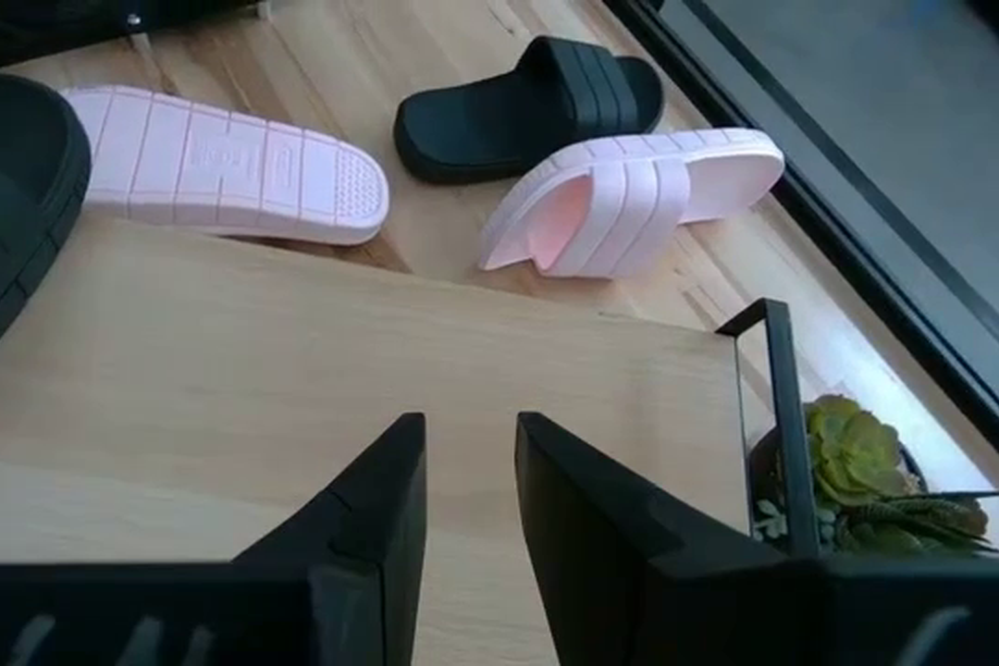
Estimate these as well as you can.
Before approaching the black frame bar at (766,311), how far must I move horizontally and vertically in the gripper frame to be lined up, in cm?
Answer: 13.2 centimeters right; 2.2 centimeters down
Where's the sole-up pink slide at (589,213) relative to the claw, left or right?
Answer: Right
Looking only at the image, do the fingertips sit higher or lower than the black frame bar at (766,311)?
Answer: Lower
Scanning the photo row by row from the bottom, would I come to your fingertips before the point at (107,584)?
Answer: No
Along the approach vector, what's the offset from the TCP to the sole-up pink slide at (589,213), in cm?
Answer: 28.8 centimeters
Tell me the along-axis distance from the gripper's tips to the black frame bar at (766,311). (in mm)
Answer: 137 millimeters
